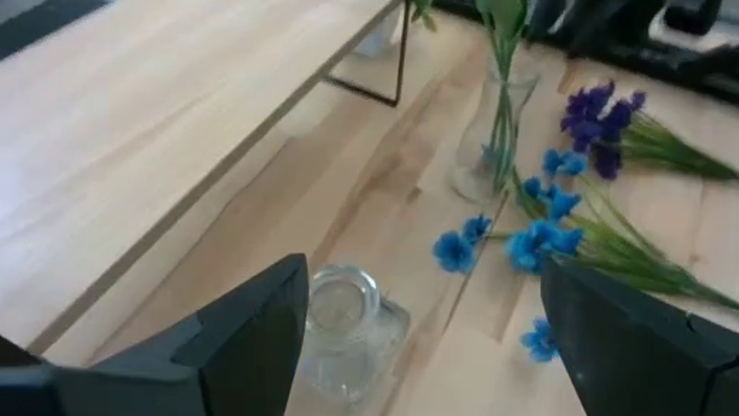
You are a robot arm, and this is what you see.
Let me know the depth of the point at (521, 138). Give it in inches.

19.8

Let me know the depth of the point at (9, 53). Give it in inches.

74.9

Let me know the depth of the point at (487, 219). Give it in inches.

16.8

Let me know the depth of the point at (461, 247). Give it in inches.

15.9

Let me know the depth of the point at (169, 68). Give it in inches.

13.0

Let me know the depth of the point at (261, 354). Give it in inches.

3.0

